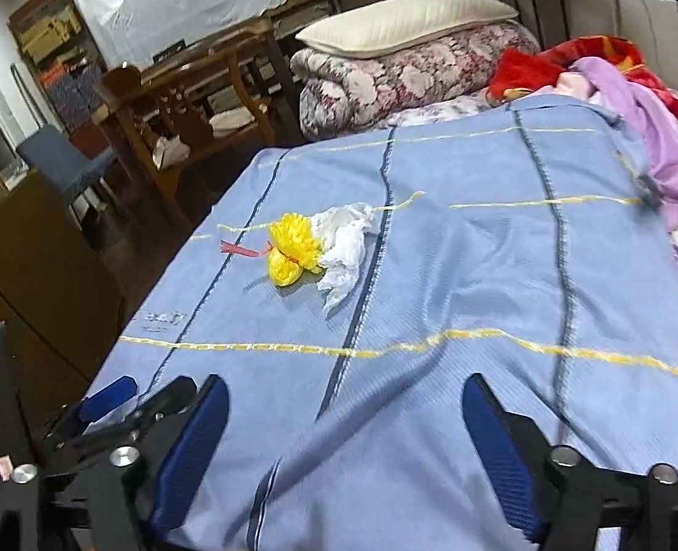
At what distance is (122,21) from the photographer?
82.83 inches

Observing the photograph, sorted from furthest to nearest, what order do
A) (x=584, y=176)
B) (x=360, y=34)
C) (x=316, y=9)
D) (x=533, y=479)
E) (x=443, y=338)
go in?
(x=316, y=9)
(x=360, y=34)
(x=584, y=176)
(x=443, y=338)
(x=533, y=479)

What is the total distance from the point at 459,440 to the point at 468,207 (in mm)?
199

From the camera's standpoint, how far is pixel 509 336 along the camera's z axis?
0.680 ft

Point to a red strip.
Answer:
(239, 250)

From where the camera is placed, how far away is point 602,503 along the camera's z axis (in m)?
0.05

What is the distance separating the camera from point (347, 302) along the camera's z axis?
11.05 inches

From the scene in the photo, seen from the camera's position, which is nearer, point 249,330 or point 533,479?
point 533,479

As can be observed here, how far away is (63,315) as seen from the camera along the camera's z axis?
0.89 meters

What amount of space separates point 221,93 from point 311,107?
1935mm

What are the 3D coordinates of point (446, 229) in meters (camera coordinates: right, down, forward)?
(0.084, -0.036, 0.287)

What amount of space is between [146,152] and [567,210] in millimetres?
1207

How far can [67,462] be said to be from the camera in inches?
5.44

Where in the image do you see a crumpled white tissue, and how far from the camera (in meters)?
(346, 247), 0.290 meters

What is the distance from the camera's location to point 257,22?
54.95 inches

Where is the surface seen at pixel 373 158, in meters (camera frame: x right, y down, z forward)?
(0.040, -0.139, 0.436)

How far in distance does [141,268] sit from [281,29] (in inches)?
90.09

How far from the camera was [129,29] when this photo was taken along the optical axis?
2168mm

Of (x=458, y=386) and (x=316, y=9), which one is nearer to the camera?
(x=458, y=386)

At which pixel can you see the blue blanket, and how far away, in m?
(469,281), 0.242 m
